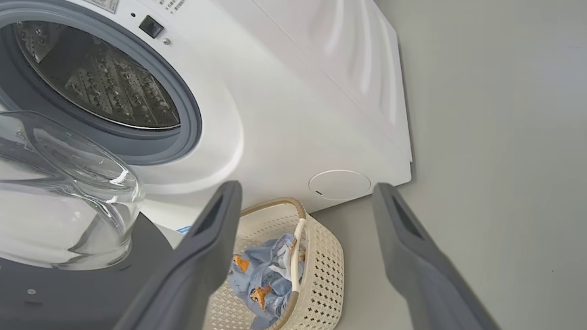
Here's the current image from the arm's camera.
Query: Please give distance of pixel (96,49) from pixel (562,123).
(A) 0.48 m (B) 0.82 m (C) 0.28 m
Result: (B)
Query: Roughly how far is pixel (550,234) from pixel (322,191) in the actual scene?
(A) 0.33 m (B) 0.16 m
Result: (A)
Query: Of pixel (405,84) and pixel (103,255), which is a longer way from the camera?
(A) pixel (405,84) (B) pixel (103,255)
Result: (A)
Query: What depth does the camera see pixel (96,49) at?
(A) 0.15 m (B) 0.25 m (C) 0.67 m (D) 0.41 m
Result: (C)
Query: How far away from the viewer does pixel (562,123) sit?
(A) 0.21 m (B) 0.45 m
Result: (B)
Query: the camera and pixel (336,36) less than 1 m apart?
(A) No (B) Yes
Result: (B)
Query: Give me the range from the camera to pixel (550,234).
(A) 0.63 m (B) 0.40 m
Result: (B)
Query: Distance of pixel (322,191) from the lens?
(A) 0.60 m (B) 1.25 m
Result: (A)
